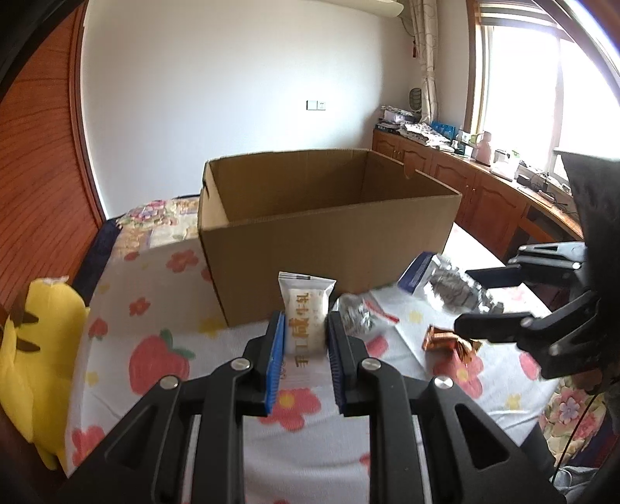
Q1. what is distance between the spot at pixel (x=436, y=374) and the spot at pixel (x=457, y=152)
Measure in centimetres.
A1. About 174.8 centimetres.

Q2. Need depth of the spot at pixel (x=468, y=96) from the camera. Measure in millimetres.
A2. About 1229 millimetres.

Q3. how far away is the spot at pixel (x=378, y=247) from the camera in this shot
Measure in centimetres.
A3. About 24.4 centimetres.

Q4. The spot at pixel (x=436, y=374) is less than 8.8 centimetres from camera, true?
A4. Nope.

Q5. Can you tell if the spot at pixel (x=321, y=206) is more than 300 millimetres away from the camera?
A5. Yep.

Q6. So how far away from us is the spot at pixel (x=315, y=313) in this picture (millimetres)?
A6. About 118 millimetres.

